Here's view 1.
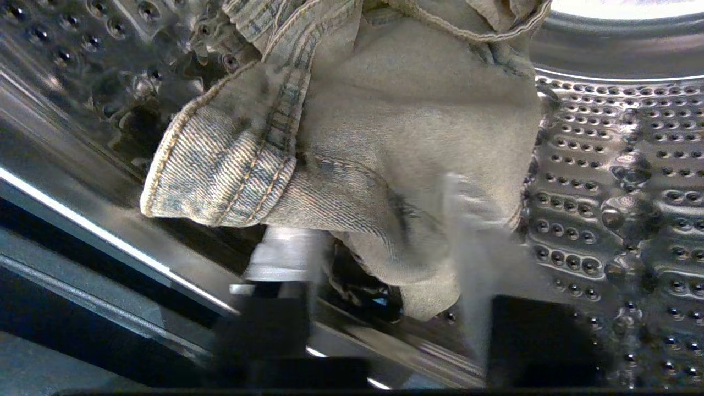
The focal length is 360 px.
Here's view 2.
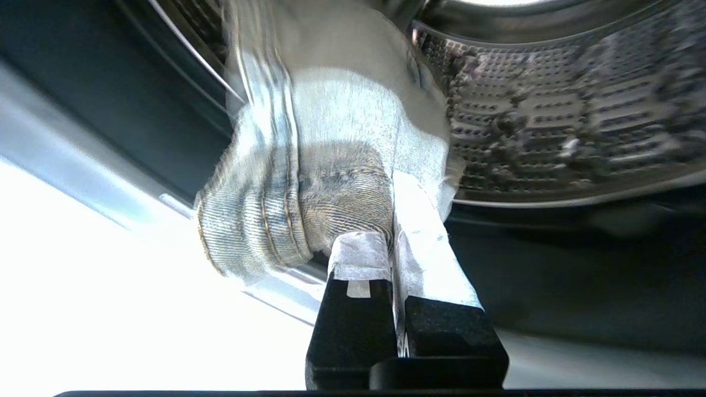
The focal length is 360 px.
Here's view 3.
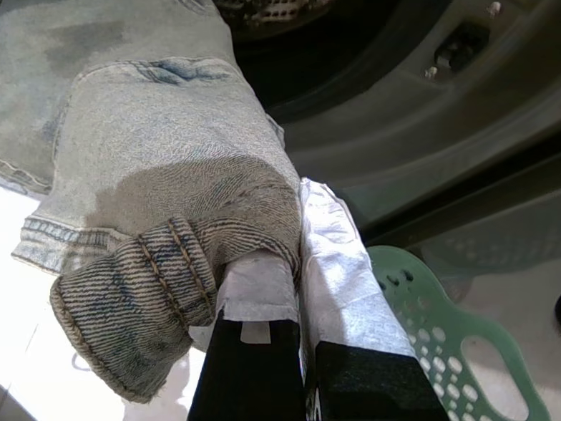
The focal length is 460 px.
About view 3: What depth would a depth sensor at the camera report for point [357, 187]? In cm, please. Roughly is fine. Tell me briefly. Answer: Roughly 43 cm from the viewpoint.
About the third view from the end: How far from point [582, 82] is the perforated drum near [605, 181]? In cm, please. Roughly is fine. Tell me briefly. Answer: approx 12 cm
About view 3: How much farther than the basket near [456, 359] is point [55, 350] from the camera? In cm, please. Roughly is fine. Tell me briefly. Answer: It's 12 cm deeper.
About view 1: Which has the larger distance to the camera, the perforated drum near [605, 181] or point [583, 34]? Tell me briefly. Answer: Farther: point [583, 34]
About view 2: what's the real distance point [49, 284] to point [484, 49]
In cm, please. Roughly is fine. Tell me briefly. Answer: Straight line: 74 cm.
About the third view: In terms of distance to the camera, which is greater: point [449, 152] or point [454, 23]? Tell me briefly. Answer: That would be point [449, 152].
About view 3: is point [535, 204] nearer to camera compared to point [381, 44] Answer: No
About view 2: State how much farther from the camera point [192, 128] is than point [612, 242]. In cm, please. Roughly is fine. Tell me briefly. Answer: By about 4 cm.
